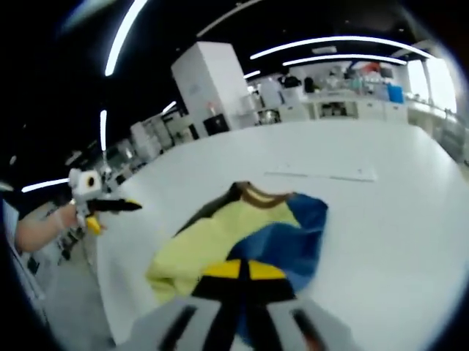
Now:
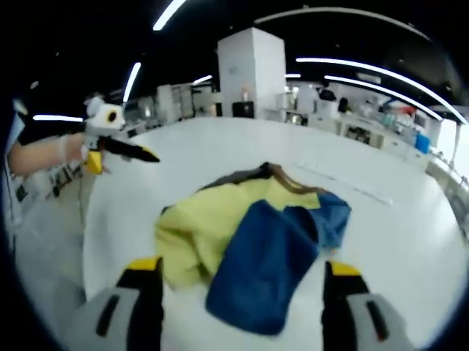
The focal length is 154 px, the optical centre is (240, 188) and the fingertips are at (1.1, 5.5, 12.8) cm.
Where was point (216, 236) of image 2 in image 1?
[193, 277]
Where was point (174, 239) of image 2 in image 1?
[165, 286]
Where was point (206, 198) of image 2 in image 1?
[181, 242]
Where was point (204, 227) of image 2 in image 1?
[183, 271]
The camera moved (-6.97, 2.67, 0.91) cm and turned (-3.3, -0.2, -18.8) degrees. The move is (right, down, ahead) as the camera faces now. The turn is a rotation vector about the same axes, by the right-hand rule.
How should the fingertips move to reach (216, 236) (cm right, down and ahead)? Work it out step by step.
Same point in image 1: (193, 277)
Lens distortion: too large to triangulate
Depth ≈ 17.4 cm
Right of the camera ≈ -2.8 cm
Down from the camera ≈ 5.7 cm
From the fingertips = (right, down, depth) - fingertips = (-2.8, 5.7, 17.4) - (1.1, 5.5, 12.8) = (-3.9, 0.2, 4.6) cm
Is that point where the fingertips would close? no
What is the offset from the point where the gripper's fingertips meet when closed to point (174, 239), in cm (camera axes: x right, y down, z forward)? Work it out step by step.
Same point in image 1: (165, 286)
Lens distortion: too large to triangulate
Depth ≈ 17.9 cm
Right of the camera ≈ -8.7 cm
Down from the camera ≈ 6.6 cm
From the fingertips = (right, down, depth) - fingertips = (-8.7, 6.6, 17.9) - (1.1, 5.5, 12.8) = (-9.8, 1.1, 5.1) cm
Is that point where the fingertips would close? no
